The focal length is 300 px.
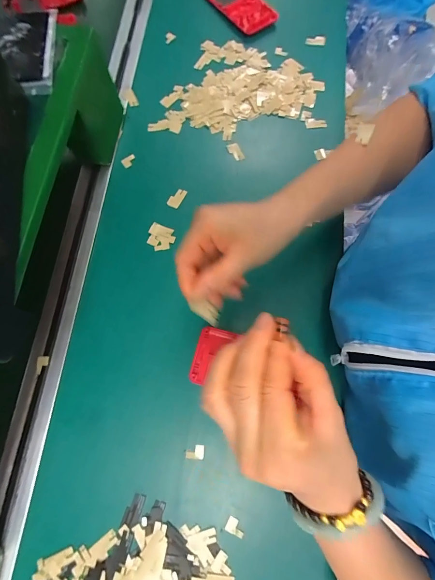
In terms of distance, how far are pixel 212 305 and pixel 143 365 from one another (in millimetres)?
275

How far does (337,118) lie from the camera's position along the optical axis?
1.338 ft

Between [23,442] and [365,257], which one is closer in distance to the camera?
[365,257]

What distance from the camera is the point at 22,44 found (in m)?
0.30

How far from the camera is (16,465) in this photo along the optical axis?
0.31 m

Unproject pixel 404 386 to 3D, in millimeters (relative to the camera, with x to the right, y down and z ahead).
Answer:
(125, 64, 200)

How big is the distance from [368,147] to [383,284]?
129mm

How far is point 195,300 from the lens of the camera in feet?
0.79

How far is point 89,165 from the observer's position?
0.40 metres

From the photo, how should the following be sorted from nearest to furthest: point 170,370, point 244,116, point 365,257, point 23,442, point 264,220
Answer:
1. point 264,220
2. point 365,257
3. point 23,442
4. point 244,116
5. point 170,370

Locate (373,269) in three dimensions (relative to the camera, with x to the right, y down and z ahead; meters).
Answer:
(0.133, -0.017, 0.254)

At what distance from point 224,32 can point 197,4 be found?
71mm

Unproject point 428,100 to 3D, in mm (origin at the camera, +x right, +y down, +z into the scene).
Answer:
(189, -170, 268)

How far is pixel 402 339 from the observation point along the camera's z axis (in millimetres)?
200

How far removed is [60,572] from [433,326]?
1.250 ft

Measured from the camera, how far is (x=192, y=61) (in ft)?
1.46

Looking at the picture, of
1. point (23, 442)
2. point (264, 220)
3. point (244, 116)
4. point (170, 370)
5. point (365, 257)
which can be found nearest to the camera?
point (264, 220)

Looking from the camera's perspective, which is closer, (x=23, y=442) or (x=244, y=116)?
(x=23, y=442)

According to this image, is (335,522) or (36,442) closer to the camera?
(335,522)

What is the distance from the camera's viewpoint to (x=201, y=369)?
322 millimetres

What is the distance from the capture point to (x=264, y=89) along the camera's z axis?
1.384 ft

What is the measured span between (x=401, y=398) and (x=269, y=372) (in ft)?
0.34
